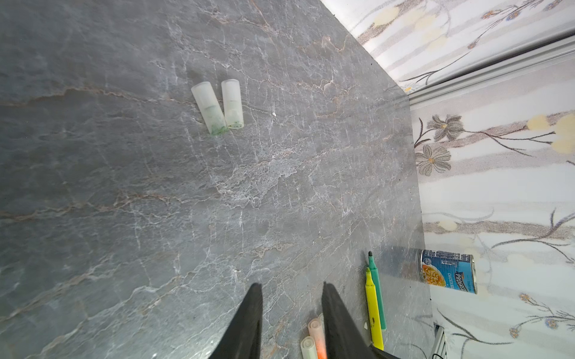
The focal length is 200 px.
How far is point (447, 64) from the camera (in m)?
0.58
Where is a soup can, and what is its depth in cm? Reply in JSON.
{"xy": [446, 268], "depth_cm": 50.2}
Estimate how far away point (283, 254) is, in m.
0.21
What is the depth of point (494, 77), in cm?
57.5
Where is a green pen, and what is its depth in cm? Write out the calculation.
Location: (372, 263)
Edge pixels: (369, 251), (385, 329)
Span in the image = √((385 − 369)² + (329 − 251)²) = 80 px
True span ≈ 12.4 cm
Depth = focal length × true span / span in the image = 200 × 12.4 / 80 = 31.0 cm
